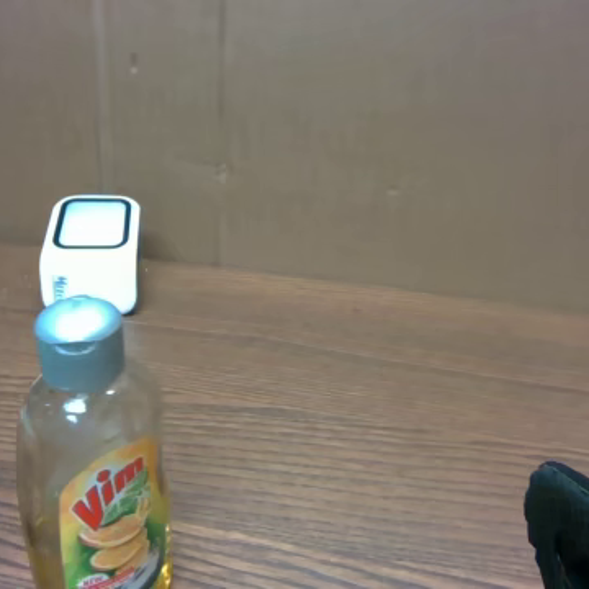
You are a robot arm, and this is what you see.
Prompt: In the left-right direction, how far is the bottle from the fingers? Round it.
Response: Left by 3 inches.

Prompt: Determine the axial distance between the fingertips and the bottle. Round it.
Response: 3 inches.

